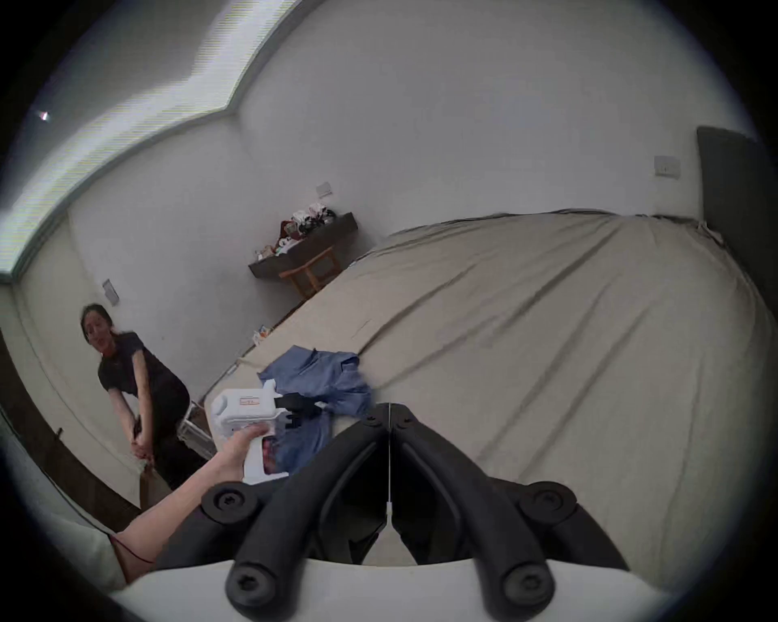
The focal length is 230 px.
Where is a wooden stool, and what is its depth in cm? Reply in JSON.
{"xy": [317, 282], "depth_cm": 142.6}
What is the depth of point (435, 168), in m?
1.093
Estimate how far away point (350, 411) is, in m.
0.433
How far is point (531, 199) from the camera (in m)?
0.921
